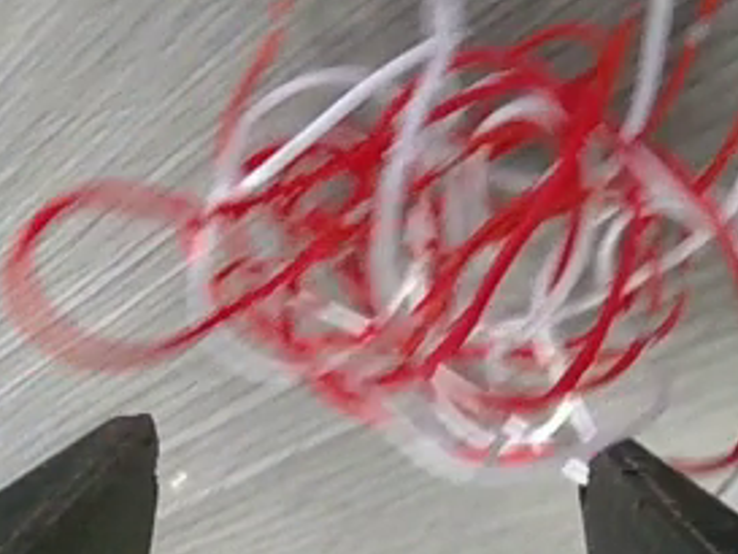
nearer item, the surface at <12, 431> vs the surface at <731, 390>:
The surface at <731, 390>
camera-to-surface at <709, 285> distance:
16 centimetres
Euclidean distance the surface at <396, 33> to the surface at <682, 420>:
8 centimetres
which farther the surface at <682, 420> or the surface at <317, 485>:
The surface at <317, 485>
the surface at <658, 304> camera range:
17 centimetres
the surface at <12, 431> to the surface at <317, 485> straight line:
9 centimetres
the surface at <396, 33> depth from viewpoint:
17 centimetres
